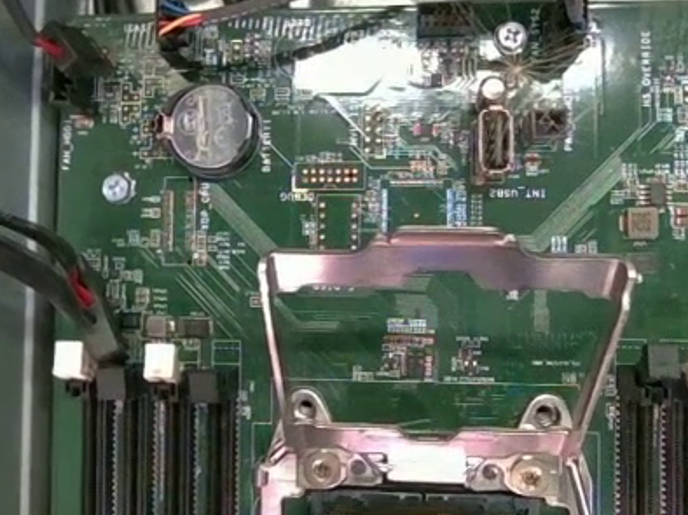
Point to the motherboard, then give the depth in cm. It may not be in the frame, in which case answer "missing".
(643, 140), 16.1 cm
Give a pixel on the cpu cover, and its distance along the optical axis in cm. It may not be in the frame, in which case answer "missing".
(451, 350), 16.2 cm
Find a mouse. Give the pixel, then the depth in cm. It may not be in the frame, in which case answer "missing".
missing
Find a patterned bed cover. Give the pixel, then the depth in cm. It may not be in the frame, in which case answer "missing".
missing
